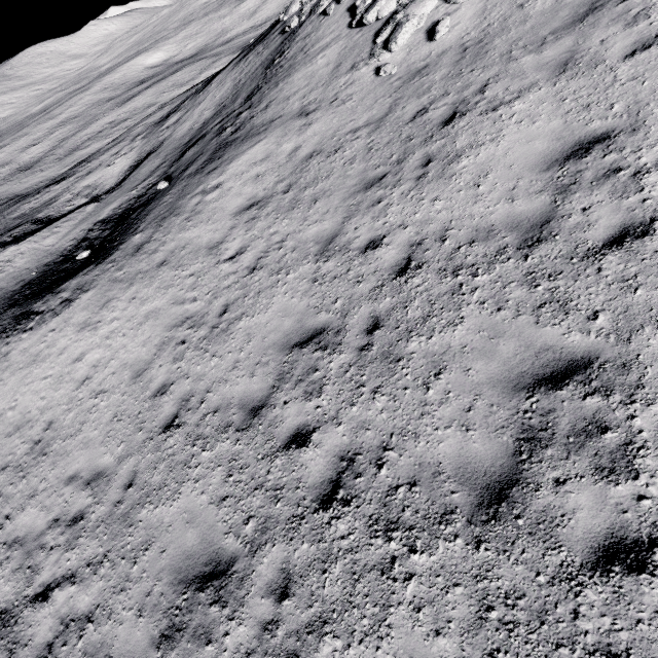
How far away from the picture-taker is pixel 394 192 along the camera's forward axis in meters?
7.40

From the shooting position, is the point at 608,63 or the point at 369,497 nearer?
the point at 369,497

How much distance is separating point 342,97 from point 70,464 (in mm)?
13069

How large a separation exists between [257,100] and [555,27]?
38.0 ft

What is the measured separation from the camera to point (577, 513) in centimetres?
356

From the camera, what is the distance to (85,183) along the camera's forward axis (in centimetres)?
2620

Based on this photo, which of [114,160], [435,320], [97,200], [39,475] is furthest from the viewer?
[114,160]

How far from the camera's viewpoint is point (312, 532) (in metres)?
4.70

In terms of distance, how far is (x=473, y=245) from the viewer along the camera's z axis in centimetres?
582

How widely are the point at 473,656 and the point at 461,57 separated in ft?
39.0

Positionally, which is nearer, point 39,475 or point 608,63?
point 608,63

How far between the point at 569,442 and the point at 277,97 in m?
15.4

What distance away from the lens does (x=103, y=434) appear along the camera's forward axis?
7.85 m

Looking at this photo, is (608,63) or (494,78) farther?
(494,78)

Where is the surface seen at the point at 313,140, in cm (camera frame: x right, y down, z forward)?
(-50, -597, 1041)

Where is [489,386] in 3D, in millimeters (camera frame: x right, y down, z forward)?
(2245, 796, 4590)

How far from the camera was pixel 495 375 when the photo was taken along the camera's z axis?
4621 millimetres

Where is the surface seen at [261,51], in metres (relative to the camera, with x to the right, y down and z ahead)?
(-3.98, -16.38, 19.45)

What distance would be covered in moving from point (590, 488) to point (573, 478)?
0.17 meters

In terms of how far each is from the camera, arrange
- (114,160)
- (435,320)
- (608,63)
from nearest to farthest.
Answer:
(435,320) → (608,63) → (114,160)

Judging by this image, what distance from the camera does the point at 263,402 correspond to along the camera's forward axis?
6254mm

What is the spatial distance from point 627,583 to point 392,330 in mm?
3954

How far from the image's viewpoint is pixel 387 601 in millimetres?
3922
